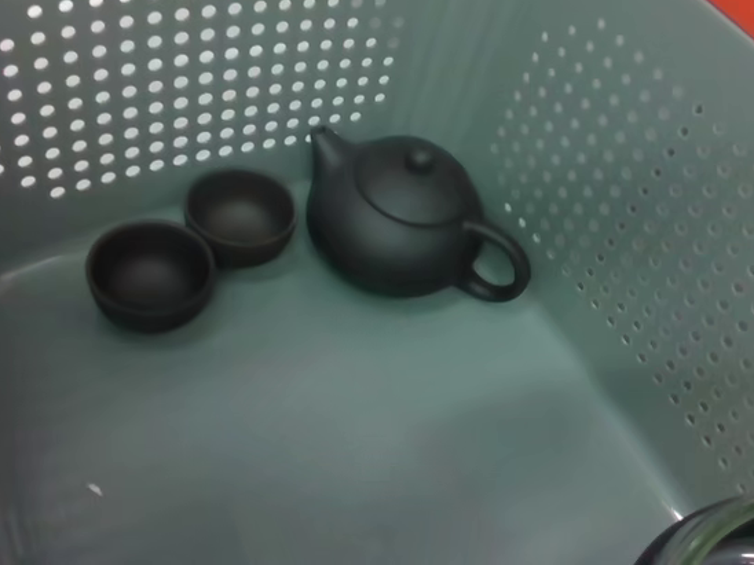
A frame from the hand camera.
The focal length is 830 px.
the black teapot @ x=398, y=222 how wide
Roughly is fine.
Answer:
9 cm
